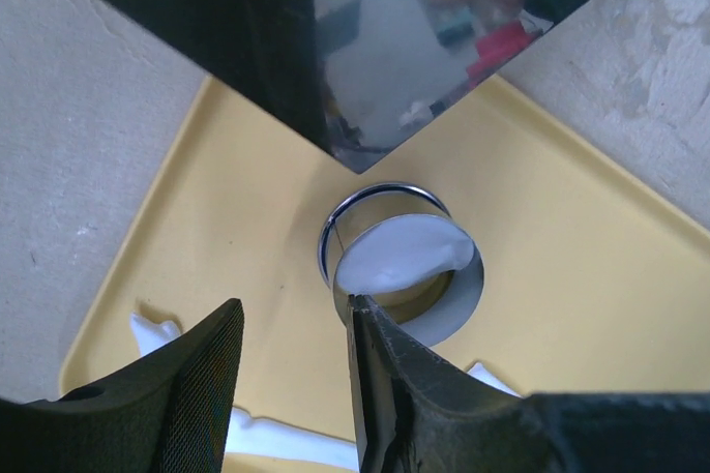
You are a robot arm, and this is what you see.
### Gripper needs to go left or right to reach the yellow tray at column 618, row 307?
right

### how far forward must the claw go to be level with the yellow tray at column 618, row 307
0.033 m

